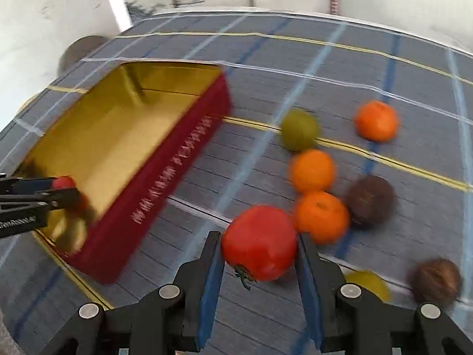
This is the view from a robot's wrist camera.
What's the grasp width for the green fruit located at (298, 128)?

0.033 meters

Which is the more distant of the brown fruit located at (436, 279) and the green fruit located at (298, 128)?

the green fruit

